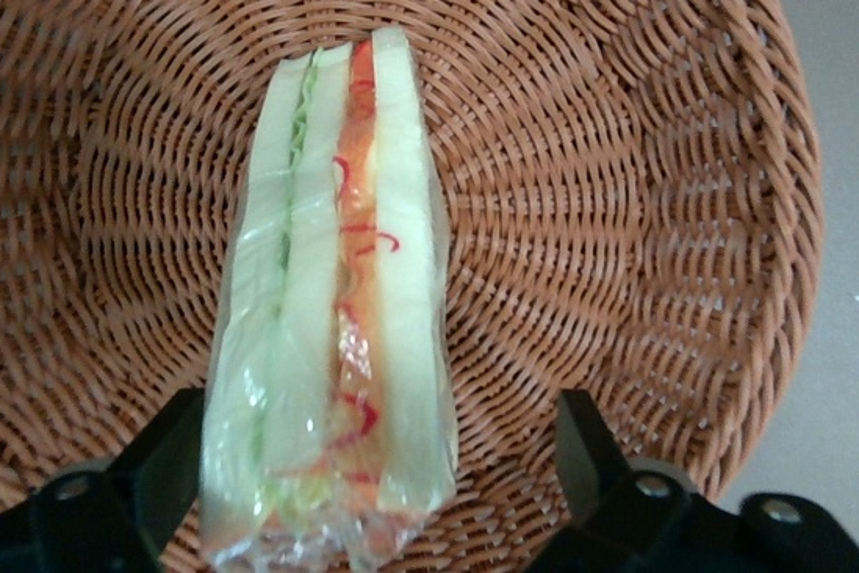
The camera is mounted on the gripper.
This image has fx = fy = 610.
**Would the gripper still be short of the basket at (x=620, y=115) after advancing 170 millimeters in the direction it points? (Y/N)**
N.

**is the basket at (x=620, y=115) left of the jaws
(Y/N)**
N.

